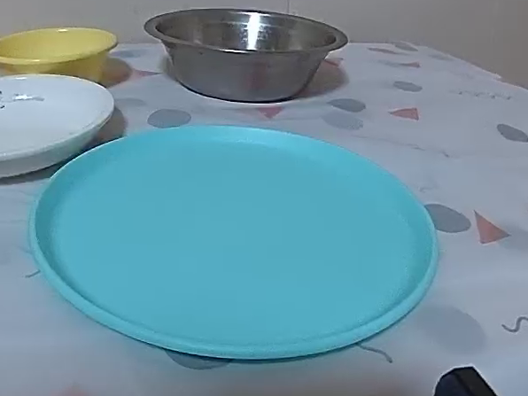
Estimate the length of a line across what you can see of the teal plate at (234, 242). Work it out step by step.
Actual size ≈ 19.7 cm
Edges: (28, 227), (436, 259)
Size in the image = √((436 − 28)² + (259 − 227)²) = 409 px
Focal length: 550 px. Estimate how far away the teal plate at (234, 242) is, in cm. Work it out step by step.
Depth = focal length × actual size ÷ size in the image = 550 × 19.7 ÷ 409 = 26.5 cm
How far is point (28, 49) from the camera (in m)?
0.479
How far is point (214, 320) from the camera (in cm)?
21.6
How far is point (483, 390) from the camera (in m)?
0.090
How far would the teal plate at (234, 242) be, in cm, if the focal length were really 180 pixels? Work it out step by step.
Depth = focal length × actual size ÷ size in the image = 180 × 19.7 ÷ 409 = 8.7 cm
